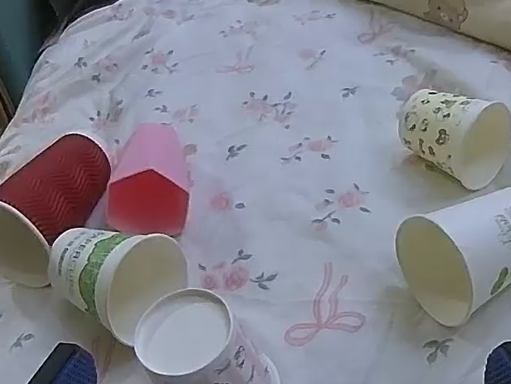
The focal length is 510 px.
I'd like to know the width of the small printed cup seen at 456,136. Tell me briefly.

Probably around 6.0 centimeters.

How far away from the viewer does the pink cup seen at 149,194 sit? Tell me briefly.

Looks like 36.3 centimeters.

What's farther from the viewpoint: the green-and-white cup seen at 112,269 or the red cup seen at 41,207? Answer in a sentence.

The farther one is the red cup.

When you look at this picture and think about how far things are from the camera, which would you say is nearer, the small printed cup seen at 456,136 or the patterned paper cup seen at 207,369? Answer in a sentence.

I'd say the patterned paper cup.

